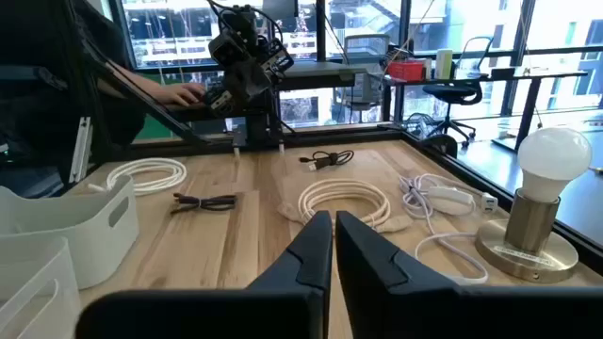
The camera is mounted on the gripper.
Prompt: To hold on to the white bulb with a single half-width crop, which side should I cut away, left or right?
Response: Left

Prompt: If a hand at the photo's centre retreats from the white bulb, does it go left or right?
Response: Left

